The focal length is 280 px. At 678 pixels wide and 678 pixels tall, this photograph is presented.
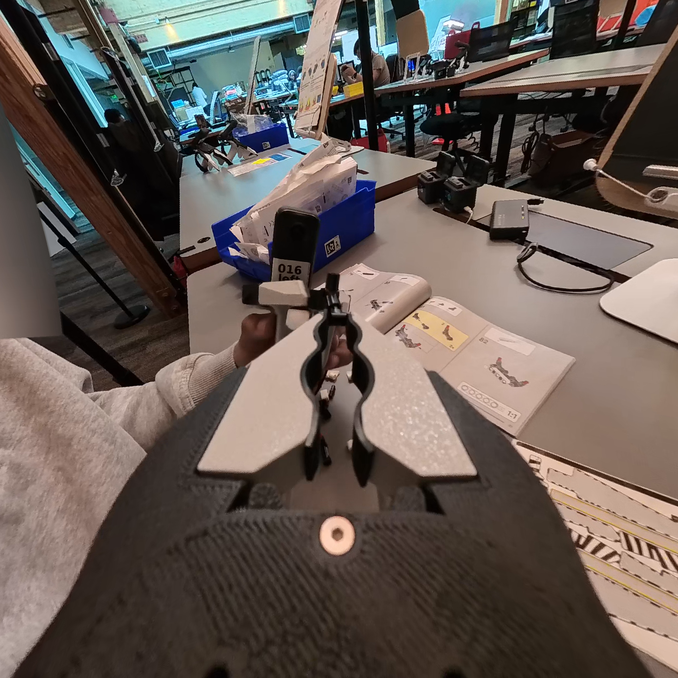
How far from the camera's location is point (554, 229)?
19.77 inches

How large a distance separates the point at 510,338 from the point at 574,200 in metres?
2.220

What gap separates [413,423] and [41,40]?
790mm

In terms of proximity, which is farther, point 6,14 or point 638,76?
point 638,76

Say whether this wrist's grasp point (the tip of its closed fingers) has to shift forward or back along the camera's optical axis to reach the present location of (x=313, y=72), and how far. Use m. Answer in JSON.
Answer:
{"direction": "forward", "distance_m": 0.893}

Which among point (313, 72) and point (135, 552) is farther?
point (313, 72)

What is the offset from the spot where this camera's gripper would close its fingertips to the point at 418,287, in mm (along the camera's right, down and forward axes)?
(116, -60, 258)

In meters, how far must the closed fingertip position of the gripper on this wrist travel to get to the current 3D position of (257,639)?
0.127

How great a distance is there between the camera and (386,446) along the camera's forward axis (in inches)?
2.74

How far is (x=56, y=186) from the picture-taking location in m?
4.485

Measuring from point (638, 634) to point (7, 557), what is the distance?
0.381 m

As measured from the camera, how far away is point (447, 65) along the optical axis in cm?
194.6

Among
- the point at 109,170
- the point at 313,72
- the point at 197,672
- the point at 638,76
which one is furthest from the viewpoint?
the point at 638,76

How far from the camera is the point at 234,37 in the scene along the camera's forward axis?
4.929m

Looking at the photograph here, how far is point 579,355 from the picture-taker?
0.314 meters

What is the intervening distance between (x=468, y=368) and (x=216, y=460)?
0.317m

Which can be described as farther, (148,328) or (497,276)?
(148,328)

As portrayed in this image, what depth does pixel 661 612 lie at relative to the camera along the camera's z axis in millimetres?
175

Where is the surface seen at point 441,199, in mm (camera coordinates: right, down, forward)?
(243, -332, 676)

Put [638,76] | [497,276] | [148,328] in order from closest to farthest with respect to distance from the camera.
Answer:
[497,276] < [638,76] < [148,328]

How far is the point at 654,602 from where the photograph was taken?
0.178 m

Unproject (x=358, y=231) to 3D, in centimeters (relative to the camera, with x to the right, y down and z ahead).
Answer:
(4.1, -22.7, 59.9)

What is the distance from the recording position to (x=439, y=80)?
1.916 meters

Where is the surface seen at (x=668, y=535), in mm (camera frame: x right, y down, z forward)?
(230, 137, 198)

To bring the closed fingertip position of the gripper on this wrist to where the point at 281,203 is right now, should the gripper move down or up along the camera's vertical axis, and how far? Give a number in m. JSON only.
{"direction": "up", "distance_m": 0.211}

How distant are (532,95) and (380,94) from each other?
4.709 ft

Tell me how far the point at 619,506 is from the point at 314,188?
552 mm
